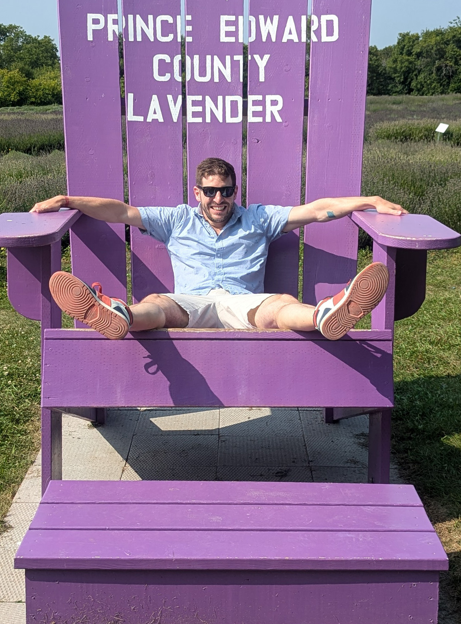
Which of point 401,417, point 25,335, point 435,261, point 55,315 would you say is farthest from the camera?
point 435,261

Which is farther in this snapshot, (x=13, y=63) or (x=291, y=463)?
(x=13, y=63)

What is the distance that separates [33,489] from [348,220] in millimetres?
1676

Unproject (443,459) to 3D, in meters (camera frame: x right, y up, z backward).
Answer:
(0.88, -0.61, -3.10)

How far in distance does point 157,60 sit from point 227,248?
0.85 metres

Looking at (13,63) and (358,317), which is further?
(13,63)

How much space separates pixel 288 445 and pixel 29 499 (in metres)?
1.13

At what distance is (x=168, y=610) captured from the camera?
6.27 ft

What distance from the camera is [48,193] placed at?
285 inches

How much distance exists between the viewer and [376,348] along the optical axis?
231cm

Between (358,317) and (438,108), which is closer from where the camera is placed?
(358,317)

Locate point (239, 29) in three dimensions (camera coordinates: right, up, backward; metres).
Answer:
(0.04, 1.16, -3.05)

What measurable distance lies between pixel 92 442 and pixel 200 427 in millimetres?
508

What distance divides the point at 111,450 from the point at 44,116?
1633 cm

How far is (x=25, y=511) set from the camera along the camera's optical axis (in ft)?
8.96

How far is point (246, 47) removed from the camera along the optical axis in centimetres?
315

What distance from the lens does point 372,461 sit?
2.60m

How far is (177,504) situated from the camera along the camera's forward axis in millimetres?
2106

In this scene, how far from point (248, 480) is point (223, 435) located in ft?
1.43

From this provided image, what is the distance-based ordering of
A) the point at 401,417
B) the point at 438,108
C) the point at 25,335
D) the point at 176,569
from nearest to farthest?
the point at 176,569
the point at 401,417
the point at 25,335
the point at 438,108

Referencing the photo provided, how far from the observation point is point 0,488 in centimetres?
290

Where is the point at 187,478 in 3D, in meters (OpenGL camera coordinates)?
(-0.17, -0.66, -2.99)

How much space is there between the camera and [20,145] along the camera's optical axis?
39.4ft
